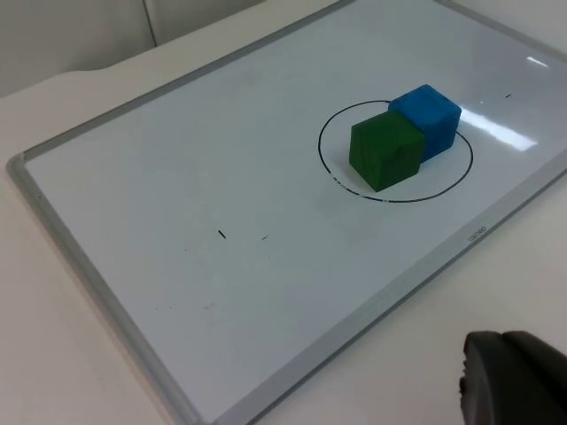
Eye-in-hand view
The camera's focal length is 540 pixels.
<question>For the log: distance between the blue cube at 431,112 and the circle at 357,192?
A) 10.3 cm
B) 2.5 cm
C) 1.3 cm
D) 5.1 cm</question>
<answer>A</answer>
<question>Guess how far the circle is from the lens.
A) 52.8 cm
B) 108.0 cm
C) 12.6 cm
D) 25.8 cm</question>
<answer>A</answer>
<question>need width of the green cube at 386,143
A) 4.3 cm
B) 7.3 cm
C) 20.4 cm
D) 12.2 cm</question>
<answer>B</answer>
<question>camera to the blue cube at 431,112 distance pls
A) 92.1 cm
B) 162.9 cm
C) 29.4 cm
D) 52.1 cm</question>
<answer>D</answer>
